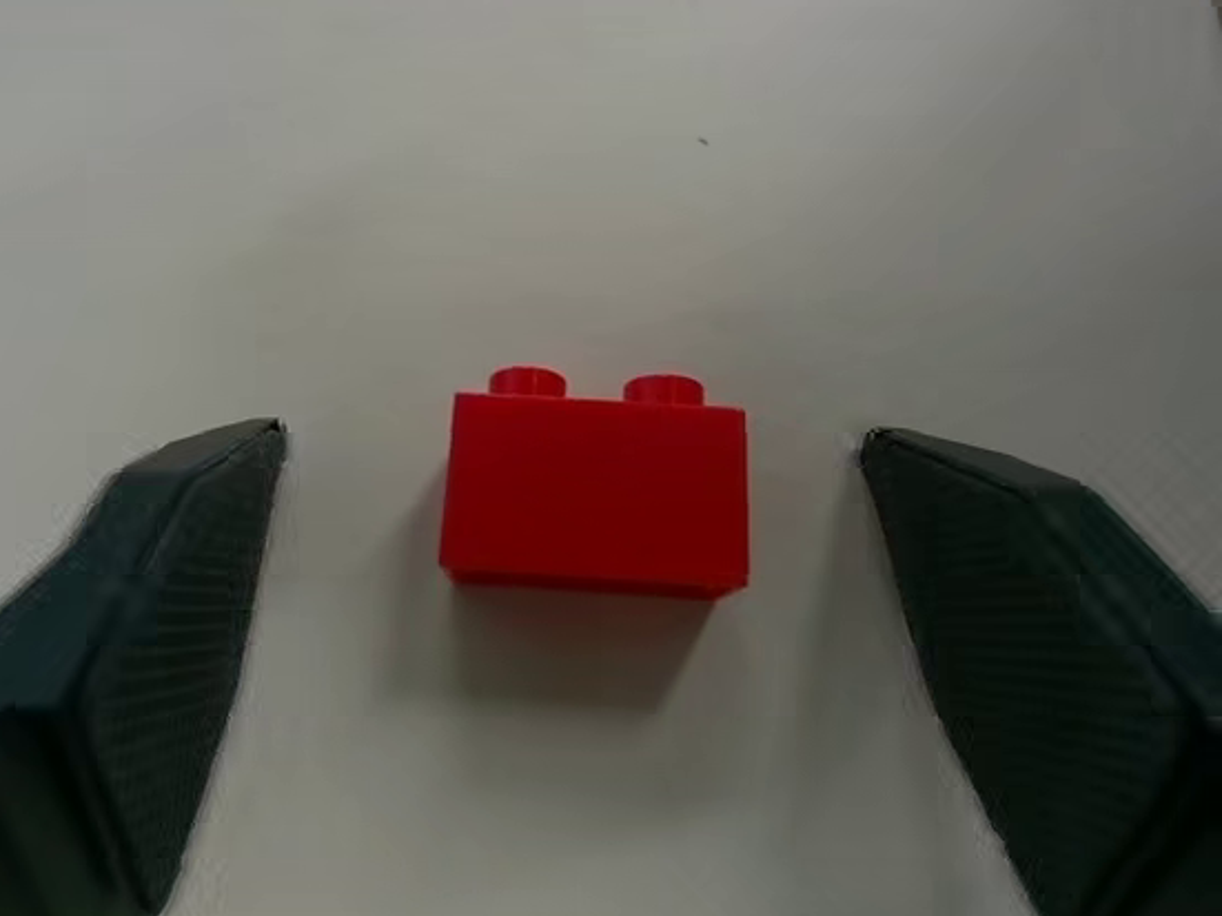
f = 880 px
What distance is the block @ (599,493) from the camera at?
That's 8.4 cm.

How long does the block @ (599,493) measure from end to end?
It comes to about 2.9 cm.

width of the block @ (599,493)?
Around 1.9 cm, I'd say.

